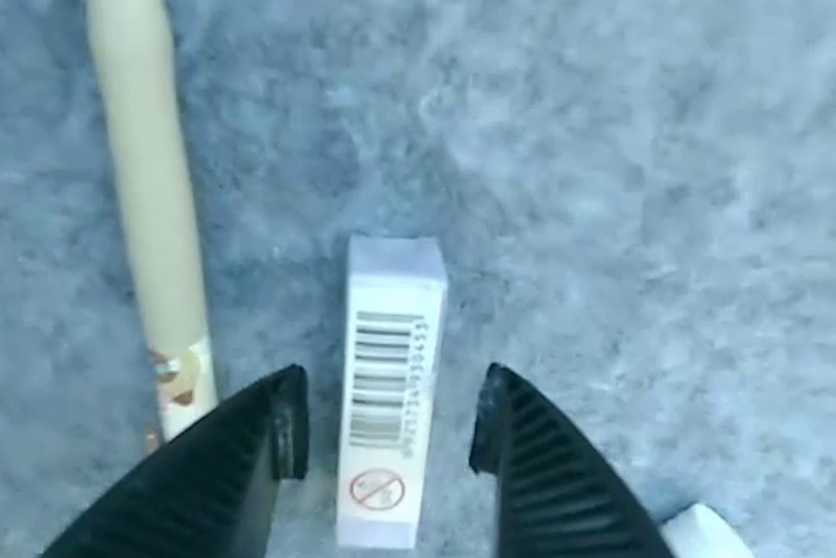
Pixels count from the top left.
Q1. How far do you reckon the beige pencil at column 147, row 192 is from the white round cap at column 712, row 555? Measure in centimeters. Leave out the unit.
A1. 13.0

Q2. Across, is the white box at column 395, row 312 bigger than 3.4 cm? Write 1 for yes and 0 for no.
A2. 0

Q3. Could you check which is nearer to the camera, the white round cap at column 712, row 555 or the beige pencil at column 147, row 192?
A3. beige pencil

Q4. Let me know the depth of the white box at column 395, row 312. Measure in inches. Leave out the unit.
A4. 4.4

